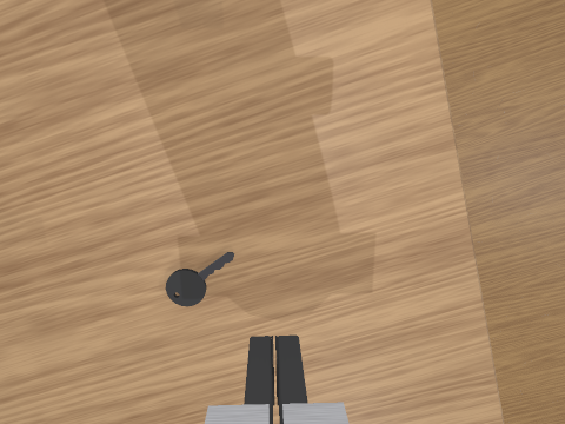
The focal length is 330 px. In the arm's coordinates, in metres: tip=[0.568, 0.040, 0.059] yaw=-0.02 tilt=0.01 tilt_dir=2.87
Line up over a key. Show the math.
Key: pixel (192, 282)
Spot straight below the gripper: (274, 269)
Gap right in the image: about -0.057 m
Gap up in the image: about -0.007 m
Image right, in the arm's axes = (cos(yaw), sin(yaw)) = (cos(-0.02), sin(-0.02)) = (1.000, -0.020)
Image up, in the arm's axes = (-sin(yaw), cos(yaw)) = (0.020, 1.000)
Move = gap right * image right + gap up * image up = -0.057 * (1.000, -0.020) + (-0.007) * (0.020, 1.000) = (-0.057, -0.006) m
Goal = tip + move = (0.568, 0.040) + (-0.057, -0.006) = (0.511, 0.034) m
Length of the move = sqrt((-0.057)^2 + (-0.006)^2) = 0.057 m
Already lined up (within 0.02 m)? 0.057 >= 0.02, so no
